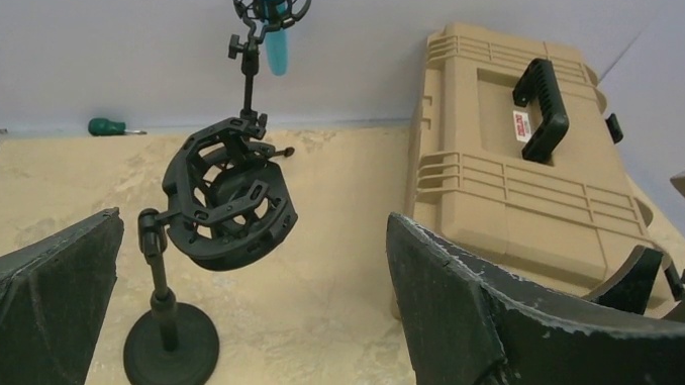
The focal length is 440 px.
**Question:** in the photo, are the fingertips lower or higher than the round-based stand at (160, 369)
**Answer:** The fingertips are higher in the photo.

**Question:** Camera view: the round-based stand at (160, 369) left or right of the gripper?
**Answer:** For the round-based stand, it's left.

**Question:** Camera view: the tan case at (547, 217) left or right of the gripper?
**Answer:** For the tan case, it's right.

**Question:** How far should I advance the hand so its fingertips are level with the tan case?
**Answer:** Around 15.2 cm forward.

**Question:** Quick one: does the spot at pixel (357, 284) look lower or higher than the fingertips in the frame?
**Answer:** In the frame, the spot at pixel (357, 284) appears lower than the fingertips.

